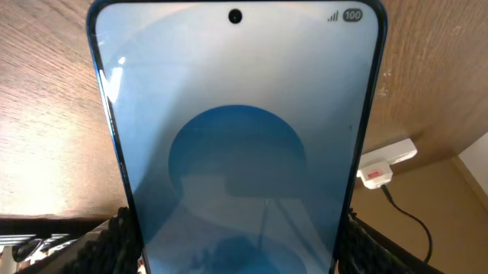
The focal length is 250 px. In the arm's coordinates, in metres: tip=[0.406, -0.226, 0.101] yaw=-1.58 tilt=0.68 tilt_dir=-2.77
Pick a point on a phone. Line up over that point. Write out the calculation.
Phone: at (238, 79)
Where the gripper would land: (242, 225)
Error right in the image ≈ 0.008 m
Error up in the image ≈ 0.047 m
Image right, in the arm's axes = (cos(yaw), sin(yaw)) = (cos(-1.58), sin(-1.58)) = (-0.009, -1.000)
Image up, in the arm's axes = (-sin(yaw), cos(yaw)) = (1.000, -0.009)
Move = error right × image right + error up × image up = 0.008 × (-0.009, -1.000) + 0.047 × (1.000, -0.009) = (0.047, -0.008) m
New position = tip + move = (0.406, -0.226) + (0.047, -0.008) = (0.453, -0.234) m
Distance to move = √(0.047² + (-0.008)²) = 0.048 m
Lined up already (within 0.02 m)? 0.048 ≥ 0.02, so no
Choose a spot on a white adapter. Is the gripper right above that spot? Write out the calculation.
White adapter: at (375, 172)
Where the gripper would land: (242, 225)
Error right in the image ≈ 0.260 m
Error up in the image ≈ -0.310 m, ignoring height (the point only appears above the landing spot because of the viewpoint)
Image right, in the arm's axes = (cos(yaw), sin(yaw)) = (cos(-1.58), sin(-1.58)) = (-0.009, -1.000)
Image up, in the arm's axes = (-sin(yaw), cos(yaw)) = (1.000, -0.009)
Move = error right × image right + error up × image up = 0.260 × (-0.009, -1.000) + (-0.310) × (1.000, -0.009) = (-0.312, -0.257) m
New position = tip + move = (0.406, -0.226) + (-0.312, -0.257) = (0.094, -0.483) m
Distance to move = √((-0.312)² + (-0.257)²) = 0.404 m
Lined up (within 0.02 m)? 0.404 ≥ 0.02, so no
